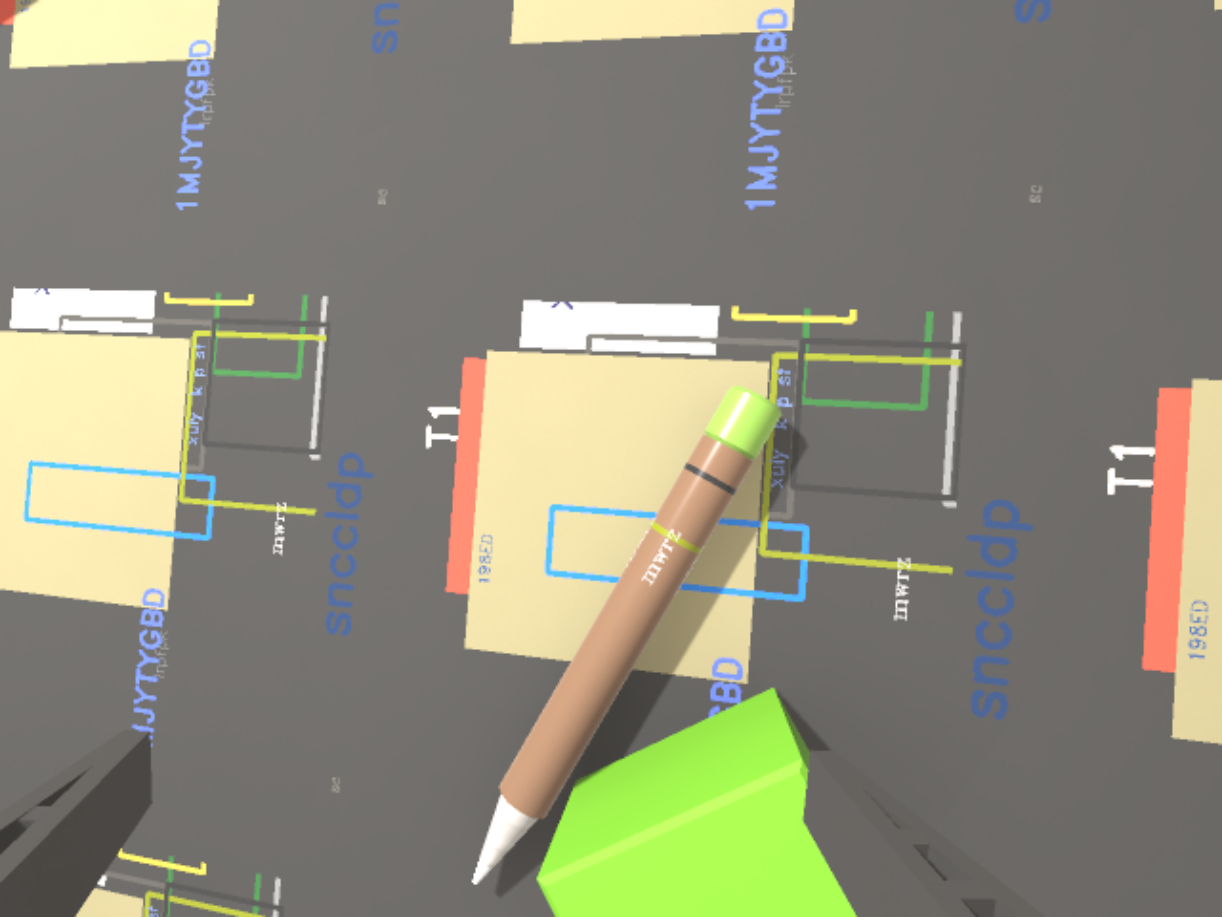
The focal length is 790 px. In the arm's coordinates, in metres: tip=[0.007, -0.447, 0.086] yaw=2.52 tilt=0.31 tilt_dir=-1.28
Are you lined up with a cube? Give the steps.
Cube: at (695, 828)
Where the gripper would land: (573, 653)
Offset right in the picture ≈ 0.031 m
Offset up in the picture ≈ -0.017 m
Picture right, in the arm's axes = (cos(yaw), sin(yaw)) = (cos(2.52), sin(2.52)) = (-0.813, 0.582)
Picture up, in the arm's axes = (-sin(yaw), cos(yaw)) = (-0.582, -0.813)
Move = offset right · picture right + offset up · picture up = 0.031 · (-0.813, 0.582) + (-0.017) · (-0.582, -0.813) = (-0.015, 0.032) m
New position = tip + move = (0.007, -0.447) + (-0.015, 0.032) = (-0.008, -0.415) m
Distance to move = √((-0.015)² + 0.032²) = 0.035 m
Lined up (within 0.02 m)? 0.035 ≥ 0.02, so no
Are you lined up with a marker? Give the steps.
Marker: at (629, 618)
Where the gripper would land: (573, 653)
Offset right in the picture ≈ 0.015 m
Offset up in the picture ≈ 0.012 m
Picture right, in the arm's axes = (cos(yaw), sin(yaw)) = (cos(2.52), sin(2.52)) = (-0.813, 0.582)
Picture up, in the arm's axes = (-sin(yaw), cos(yaw)) = (-0.582, -0.813)
Move = offset right · picture right + offset up · picture up = 0.015 · (-0.813, 0.582) + 0.012 · (-0.582, -0.813) = (-0.019, -0.001) m
New position = tip + move = (0.007, -0.447) + (-0.019, -0.001) = (-0.012, -0.448) m
Distance to move = √((-0.019)² + (-0.001)²) = 0.019 m
Lined up (within 0.02 m)? 0.019 < 0.02, so yes
